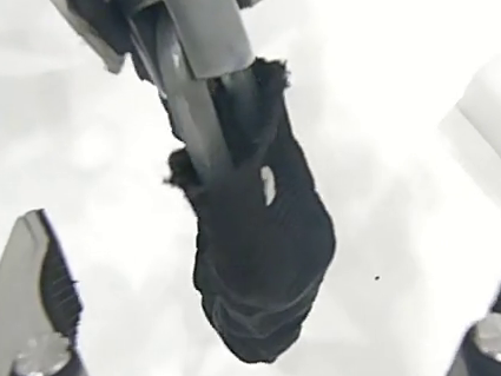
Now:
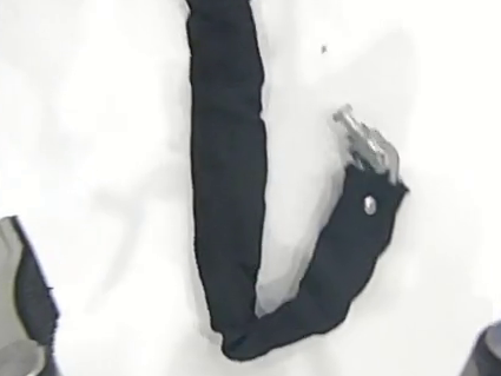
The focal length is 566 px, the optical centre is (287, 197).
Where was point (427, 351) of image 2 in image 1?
out of view
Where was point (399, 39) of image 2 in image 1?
[433, 274]
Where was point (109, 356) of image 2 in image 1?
out of view
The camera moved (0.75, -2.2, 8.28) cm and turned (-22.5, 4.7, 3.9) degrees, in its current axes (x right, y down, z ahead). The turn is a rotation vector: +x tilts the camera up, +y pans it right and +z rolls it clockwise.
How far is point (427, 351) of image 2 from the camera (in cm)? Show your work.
In image 1: out of view, so can't triangulate
Estimated depth ≈ 29.6 cm
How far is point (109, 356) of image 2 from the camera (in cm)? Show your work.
In image 1: out of view, so can't triangulate
Estimated depth ≈ 29.2 cm
